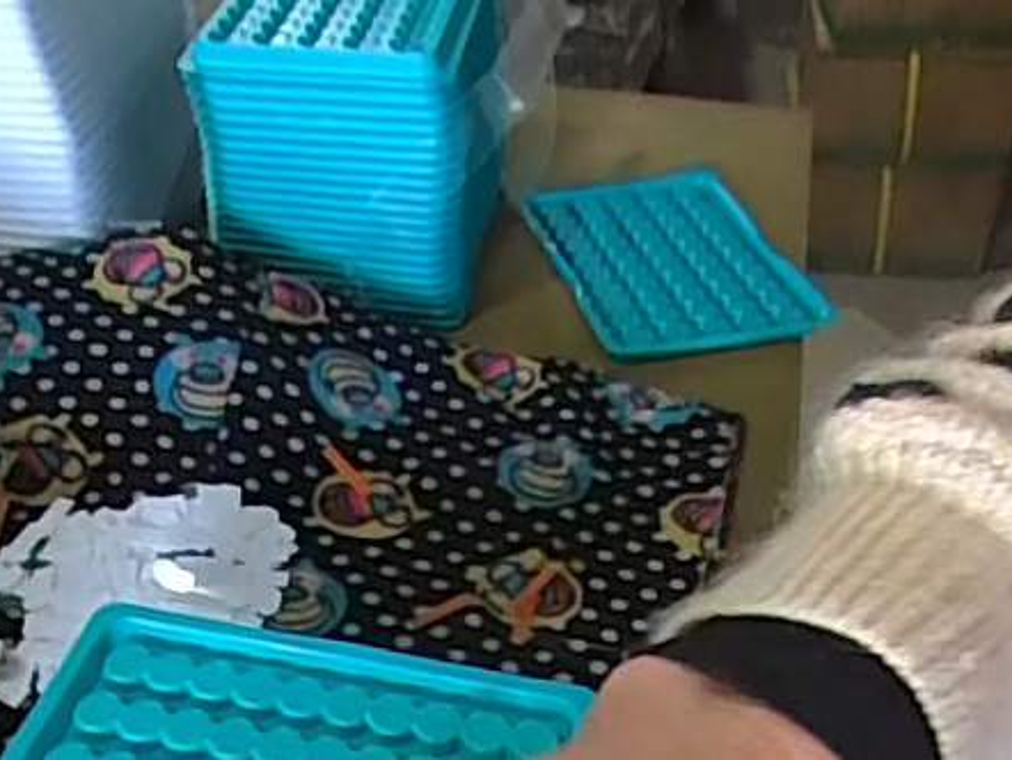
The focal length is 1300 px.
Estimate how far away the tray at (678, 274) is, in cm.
54.2
